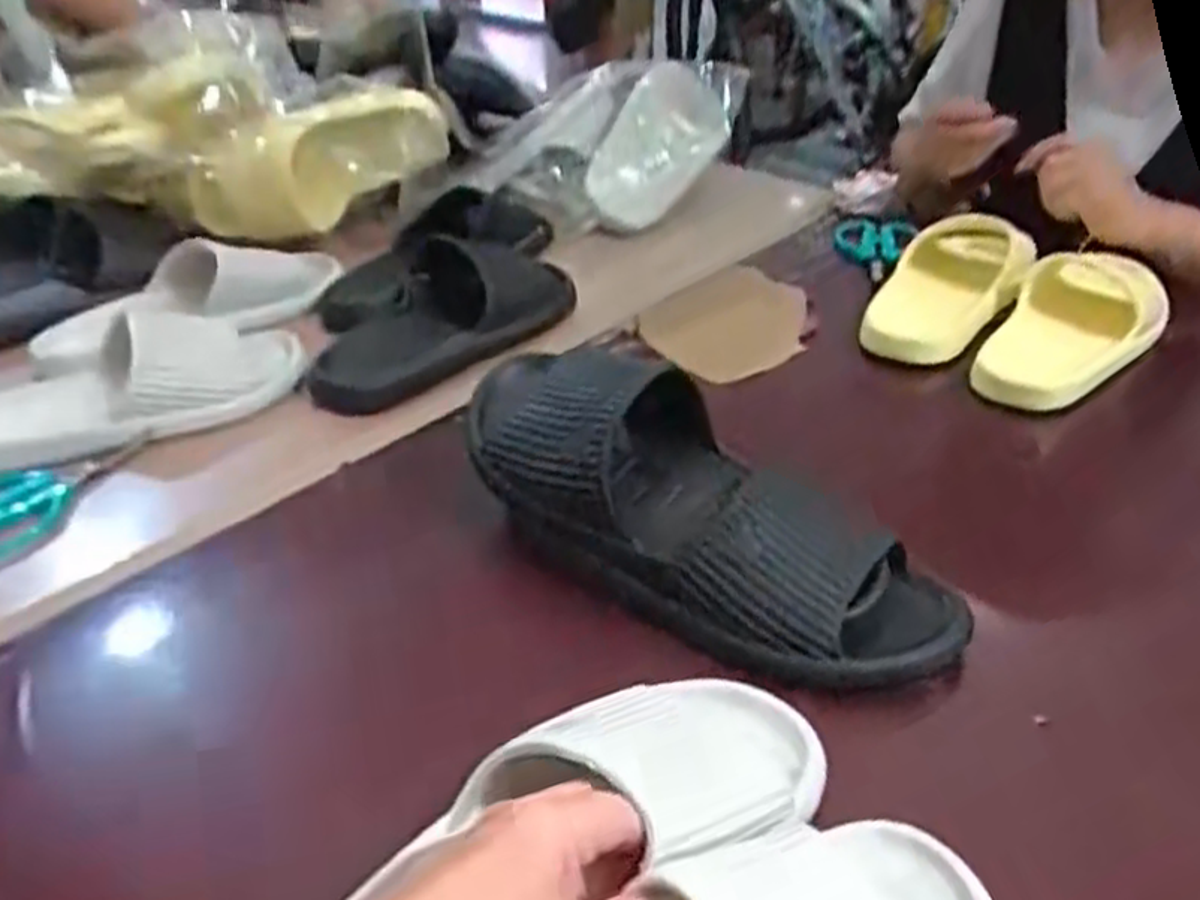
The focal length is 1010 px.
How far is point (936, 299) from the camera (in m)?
0.847
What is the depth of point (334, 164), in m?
0.912
